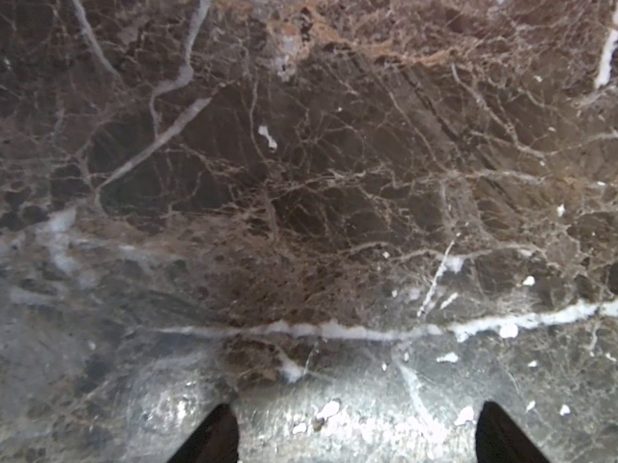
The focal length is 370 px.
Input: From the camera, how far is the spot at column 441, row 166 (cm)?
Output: 14.0
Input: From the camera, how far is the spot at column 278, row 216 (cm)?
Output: 13.7
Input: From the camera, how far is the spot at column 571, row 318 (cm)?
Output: 14.7
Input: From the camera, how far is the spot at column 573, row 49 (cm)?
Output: 14.2
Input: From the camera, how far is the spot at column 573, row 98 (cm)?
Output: 14.3
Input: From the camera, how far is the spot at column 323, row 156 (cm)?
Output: 13.7
